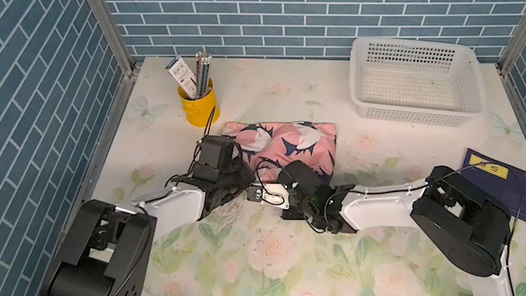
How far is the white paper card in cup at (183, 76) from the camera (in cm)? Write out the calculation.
True size ≈ 10.9 cm
Endpoints: (170, 59), (196, 92)
Apparent size = √((196 - 170)² + (92 - 59)²) = 42 px
Focal length ≈ 400 px
Depth = focal length × true size / apparent size = 400 × 10.9 / 42 = 103.8 cm
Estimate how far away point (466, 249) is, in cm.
50.1
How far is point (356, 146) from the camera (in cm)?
105.2
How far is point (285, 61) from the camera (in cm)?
124.6
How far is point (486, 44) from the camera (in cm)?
121.0
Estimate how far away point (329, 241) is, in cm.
88.4
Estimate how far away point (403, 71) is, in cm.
120.1
